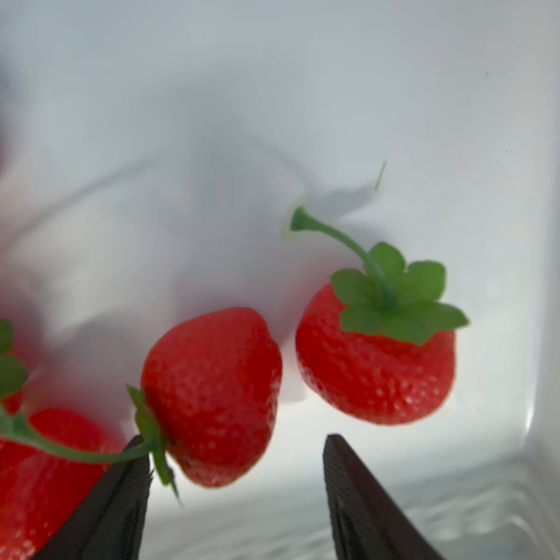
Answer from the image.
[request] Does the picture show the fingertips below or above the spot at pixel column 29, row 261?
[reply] The fingertips appear below the spot at pixel column 29, row 261 in the picture.
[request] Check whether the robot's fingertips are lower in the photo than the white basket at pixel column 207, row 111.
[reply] Yes.
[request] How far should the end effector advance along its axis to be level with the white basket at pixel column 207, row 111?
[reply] The white basket at pixel column 207, row 111 is 3.4 centimetres ahead.
